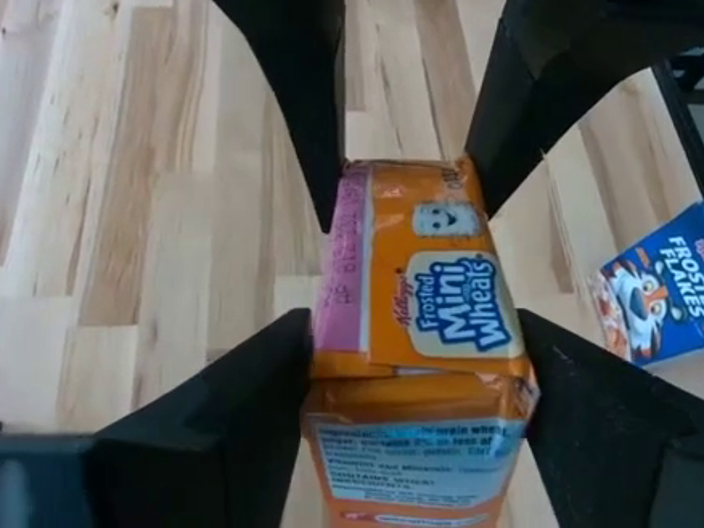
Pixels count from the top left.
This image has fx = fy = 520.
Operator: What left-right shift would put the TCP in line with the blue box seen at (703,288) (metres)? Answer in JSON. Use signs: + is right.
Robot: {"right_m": 0.177}
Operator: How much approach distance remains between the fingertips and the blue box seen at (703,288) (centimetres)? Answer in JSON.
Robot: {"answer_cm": 16.7}
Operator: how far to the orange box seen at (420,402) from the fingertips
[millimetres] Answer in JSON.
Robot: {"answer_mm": 25}
